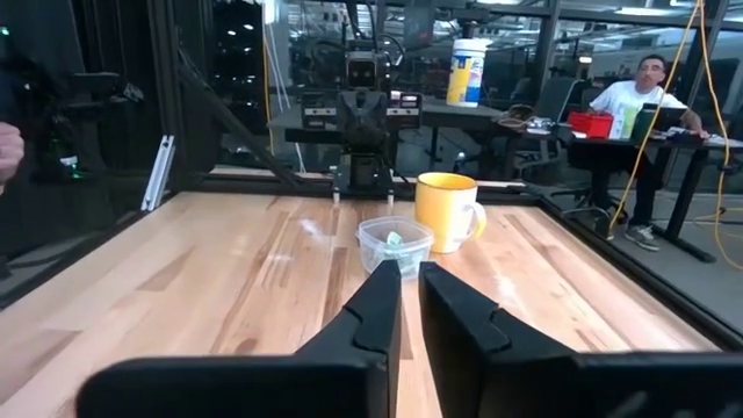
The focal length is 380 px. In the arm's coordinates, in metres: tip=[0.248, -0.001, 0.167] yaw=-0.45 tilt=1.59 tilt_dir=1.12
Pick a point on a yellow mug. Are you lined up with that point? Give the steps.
Yellow mug: pixel (447, 204)
Going straight down, the gripper lands: below the picture
Offset right in the picture ~ 0.091 m
Offset up in the picture ~ 0.389 m
Picture right, in the arm's axes = (cos(yaw), sin(yaw)) = (cos(-0.45), sin(-0.45)) = (0.900, -0.435)
Picture up, in the arm's axes = (-sin(yaw), cos(yaw)) = (0.435, 0.900)
Move = offset right * picture right + offset up * picture up = 0.091 * (0.900, -0.435) + 0.389 * (0.435, 0.900) = (0.251, 0.311) m
Target = tip + move = (0.248, -0.001) + (0.251, 0.311) = (0.499, 0.310) m
Distance to move = sqrt(0.251**2 + 0.311**2) = 0.400 m
Lined up (within 0.02 m)? 0.400 >= 0.02, so no
